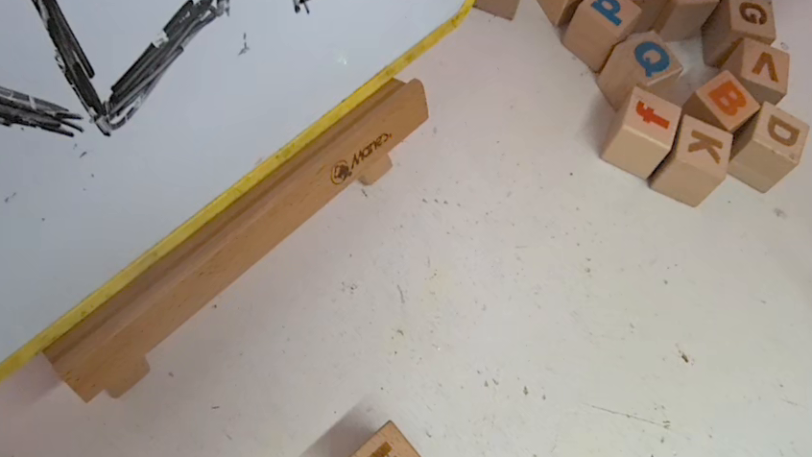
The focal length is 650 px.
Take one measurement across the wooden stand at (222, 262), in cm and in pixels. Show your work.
Physical span ≈ 18.9 cm
Endpoints: (68, 384), (425, 103)
Span in pixels = √((425 − 68)² + (384 − 103)²) = 454 px
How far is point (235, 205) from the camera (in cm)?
27.2
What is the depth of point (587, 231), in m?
0.357
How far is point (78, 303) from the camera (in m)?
0.243
